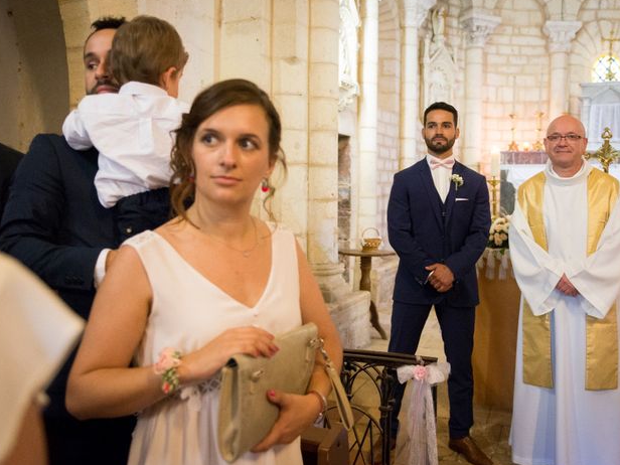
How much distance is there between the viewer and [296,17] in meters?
4.57

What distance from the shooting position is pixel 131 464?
4.21 ft

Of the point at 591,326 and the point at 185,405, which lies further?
the point at 591,326

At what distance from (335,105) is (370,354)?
9.72ft

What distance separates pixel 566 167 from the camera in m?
3.27

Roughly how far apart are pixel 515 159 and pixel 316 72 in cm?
694

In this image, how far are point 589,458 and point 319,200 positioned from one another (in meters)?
2.92

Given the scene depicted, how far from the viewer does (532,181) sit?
3397 mm

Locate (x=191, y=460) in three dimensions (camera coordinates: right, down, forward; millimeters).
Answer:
(-265, 510, 1235)

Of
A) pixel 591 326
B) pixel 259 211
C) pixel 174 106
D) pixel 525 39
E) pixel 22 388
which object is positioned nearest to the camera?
pixel 22 388

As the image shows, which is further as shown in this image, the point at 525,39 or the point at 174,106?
the point at 525,39

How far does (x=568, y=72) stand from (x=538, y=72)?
1.97ft

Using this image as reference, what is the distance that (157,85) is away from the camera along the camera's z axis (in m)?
1.44

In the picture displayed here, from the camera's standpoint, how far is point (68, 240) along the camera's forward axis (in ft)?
4.75

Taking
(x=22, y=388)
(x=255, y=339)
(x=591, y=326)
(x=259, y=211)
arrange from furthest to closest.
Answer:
1. (x=259, y=211)
2. (x=591, y=326)
3. (x=255, y=339)
4. (x=22, y=388)

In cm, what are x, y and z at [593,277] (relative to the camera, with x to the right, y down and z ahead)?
(155, 25, 304)

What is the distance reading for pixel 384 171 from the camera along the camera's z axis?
927 cm

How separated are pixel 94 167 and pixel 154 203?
19cm

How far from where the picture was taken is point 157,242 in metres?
1.25

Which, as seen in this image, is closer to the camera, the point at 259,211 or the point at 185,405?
the point at 185,405

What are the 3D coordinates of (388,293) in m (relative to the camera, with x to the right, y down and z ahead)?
(1.24, 0.97, 8.79)

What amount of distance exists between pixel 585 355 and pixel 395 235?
1257mm

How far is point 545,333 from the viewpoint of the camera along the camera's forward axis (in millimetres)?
3214
